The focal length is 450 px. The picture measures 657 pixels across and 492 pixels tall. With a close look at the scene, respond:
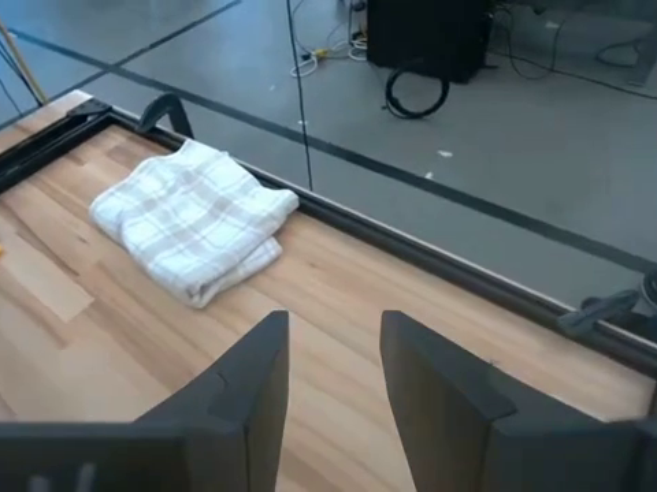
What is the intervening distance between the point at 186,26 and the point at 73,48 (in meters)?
0.828

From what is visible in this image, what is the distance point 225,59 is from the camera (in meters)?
2.780

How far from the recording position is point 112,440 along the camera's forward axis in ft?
0.107

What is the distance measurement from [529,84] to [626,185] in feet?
2.627

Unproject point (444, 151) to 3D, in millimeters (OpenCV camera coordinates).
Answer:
(515, -427, 2031)

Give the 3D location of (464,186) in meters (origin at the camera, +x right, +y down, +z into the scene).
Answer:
(0.560, -0.246, 1.875)

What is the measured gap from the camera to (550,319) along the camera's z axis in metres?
0.467

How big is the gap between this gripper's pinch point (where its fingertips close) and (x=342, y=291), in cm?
40.4

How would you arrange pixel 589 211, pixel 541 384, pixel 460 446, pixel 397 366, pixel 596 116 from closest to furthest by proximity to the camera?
pixel 460 446, pixel 397 366, pixel 541 384, pixel 589 211, pixel 596 116

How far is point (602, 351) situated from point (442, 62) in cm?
219.7

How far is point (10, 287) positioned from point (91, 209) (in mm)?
141

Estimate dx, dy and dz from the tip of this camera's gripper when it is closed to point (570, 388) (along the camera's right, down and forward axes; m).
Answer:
(0.223, 0.115, 0.318)

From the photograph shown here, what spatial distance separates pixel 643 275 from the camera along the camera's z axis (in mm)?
1547

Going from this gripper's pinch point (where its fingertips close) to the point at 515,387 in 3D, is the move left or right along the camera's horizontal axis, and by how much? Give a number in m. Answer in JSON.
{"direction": "right", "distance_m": 0.025}

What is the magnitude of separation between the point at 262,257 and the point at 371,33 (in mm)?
2247

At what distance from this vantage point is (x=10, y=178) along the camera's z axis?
67.0cm

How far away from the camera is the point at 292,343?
0.469 meters

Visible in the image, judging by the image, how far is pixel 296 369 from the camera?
44.9 centimetres

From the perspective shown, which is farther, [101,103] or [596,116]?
[596,116]

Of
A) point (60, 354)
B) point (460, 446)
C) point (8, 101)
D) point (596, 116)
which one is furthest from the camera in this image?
point (8, 101)

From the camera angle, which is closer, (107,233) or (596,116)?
(107,233)

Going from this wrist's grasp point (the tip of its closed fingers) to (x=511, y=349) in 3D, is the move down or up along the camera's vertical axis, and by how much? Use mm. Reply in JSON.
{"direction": "down", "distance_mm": 85}

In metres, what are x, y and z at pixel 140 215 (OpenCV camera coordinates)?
(-0.244, -0.040, 0.559)

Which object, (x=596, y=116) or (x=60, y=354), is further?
(x=596, y=116)

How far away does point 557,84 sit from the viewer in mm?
2344

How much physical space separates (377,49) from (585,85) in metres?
1.078

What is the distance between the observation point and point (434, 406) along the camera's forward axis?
0.076 meters
